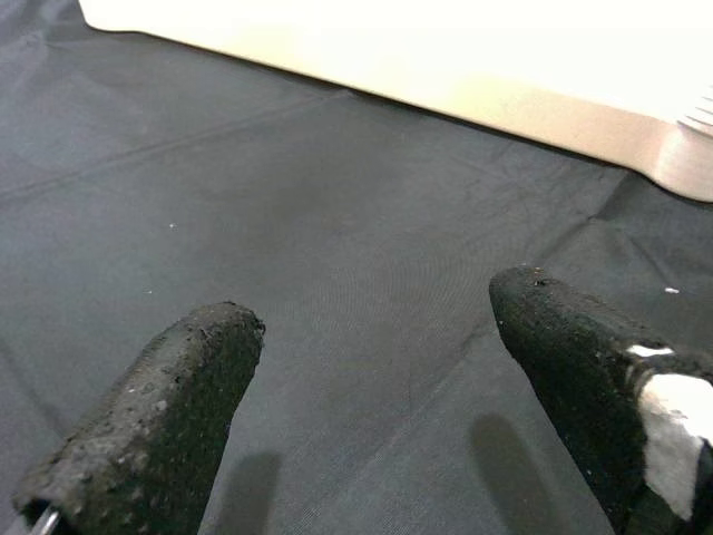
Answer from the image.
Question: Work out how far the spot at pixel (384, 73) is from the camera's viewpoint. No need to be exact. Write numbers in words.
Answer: thirty-five centimetres

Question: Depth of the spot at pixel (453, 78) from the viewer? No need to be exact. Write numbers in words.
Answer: thirty-three centimetres

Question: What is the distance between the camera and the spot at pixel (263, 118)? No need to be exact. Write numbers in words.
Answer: thirty-one centimetres

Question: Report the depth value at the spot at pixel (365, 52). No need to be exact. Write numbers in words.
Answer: thirty-five centimetres

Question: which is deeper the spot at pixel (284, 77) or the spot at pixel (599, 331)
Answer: the spot at pixel (284, 77)

